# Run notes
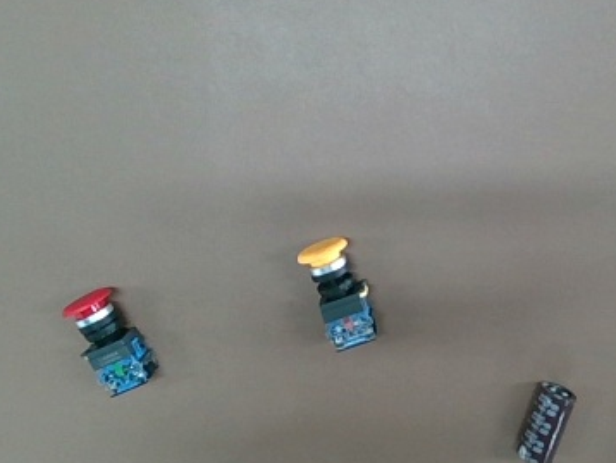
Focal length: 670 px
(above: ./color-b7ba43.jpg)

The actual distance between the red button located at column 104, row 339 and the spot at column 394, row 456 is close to 24.9 centimetres.
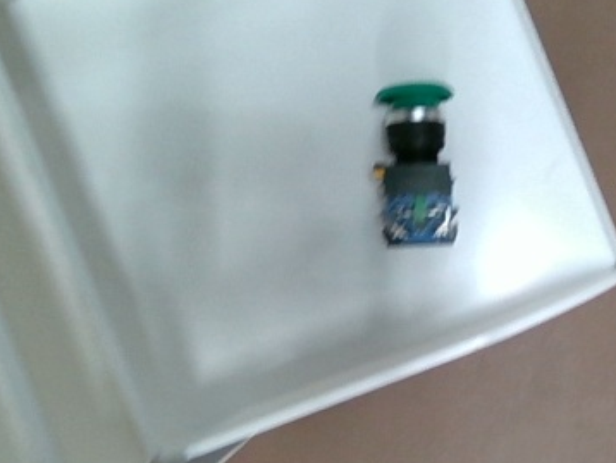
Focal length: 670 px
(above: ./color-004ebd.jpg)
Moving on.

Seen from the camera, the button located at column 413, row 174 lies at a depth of 31.5 centimetres.
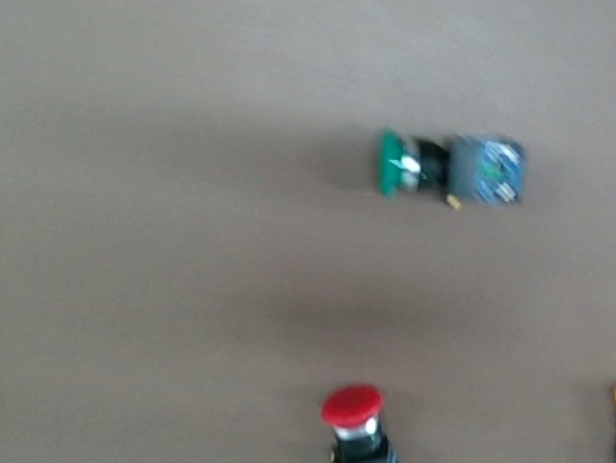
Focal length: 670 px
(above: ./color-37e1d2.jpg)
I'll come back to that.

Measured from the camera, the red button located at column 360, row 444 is 40.1 centimetres away.
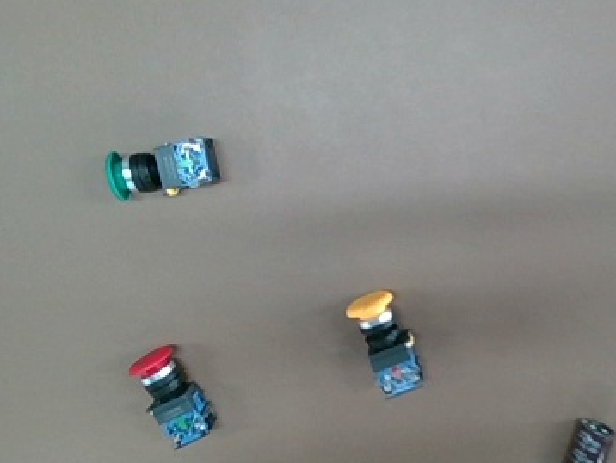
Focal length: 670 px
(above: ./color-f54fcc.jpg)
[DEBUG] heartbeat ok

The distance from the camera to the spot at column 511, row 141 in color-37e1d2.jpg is 35.7 centimetres.
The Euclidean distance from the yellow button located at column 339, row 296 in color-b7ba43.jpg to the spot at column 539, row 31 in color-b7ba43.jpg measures 24.3 centimetres.
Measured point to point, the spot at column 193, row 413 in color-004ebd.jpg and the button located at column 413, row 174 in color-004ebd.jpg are 16.7 centimetres apart.
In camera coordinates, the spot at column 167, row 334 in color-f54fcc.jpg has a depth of 57.1 centimetres.
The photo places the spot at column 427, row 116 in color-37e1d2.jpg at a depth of 38.4 centimetres.
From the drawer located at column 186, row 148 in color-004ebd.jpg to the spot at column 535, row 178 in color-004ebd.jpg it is 18.2 centimetres.
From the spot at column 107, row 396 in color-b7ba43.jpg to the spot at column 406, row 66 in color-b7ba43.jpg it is 35.4 centimetres.
